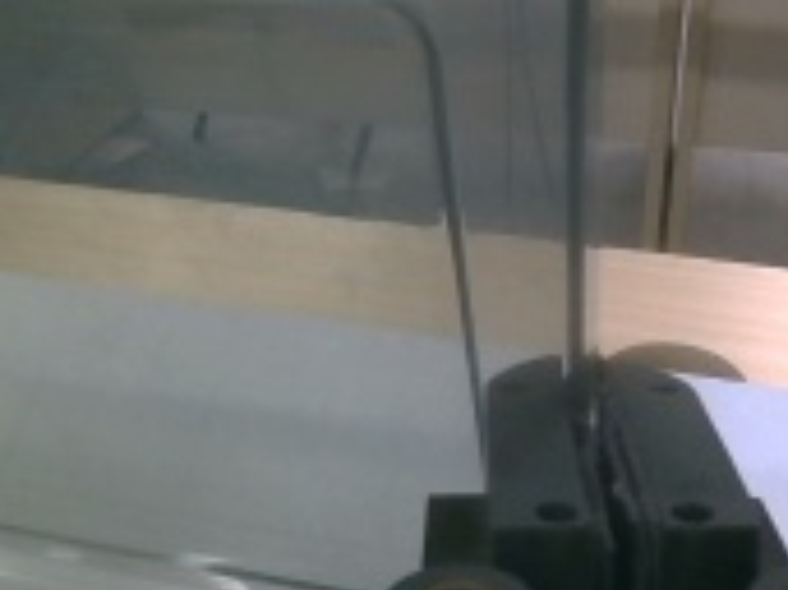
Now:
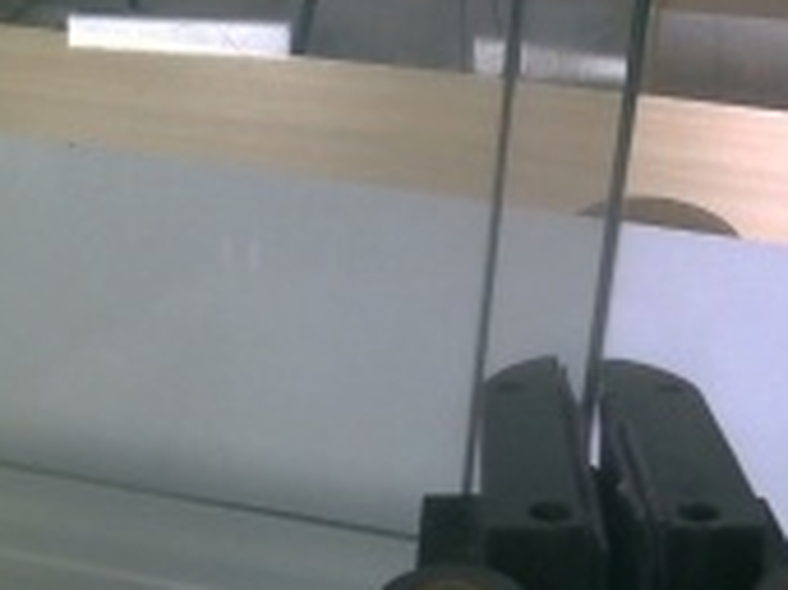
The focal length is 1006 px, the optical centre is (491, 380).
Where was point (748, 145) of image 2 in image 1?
[756, 298]
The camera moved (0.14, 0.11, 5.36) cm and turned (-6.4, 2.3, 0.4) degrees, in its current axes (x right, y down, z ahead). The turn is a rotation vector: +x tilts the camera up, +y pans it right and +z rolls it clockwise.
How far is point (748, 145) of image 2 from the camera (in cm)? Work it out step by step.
Match in image 1: (756, 298)
Lens distortion: small
Without the rotation = (756, 298) rotated by (6.4, -2.3, -0.4) degrees = (716, 183)
Parallax in y = 183 - 145 = 38 px
Pixels from centre = 183 - 380 = -197 px
Depth = (focal length * move down - pixels from centre * move ahead) / parallax = (1006 * 0.11 - (-197) * 5.36) / 38 = (110.66 - (-1055.92)) / 38 = 1166.58 / 38 = 30.7 cm
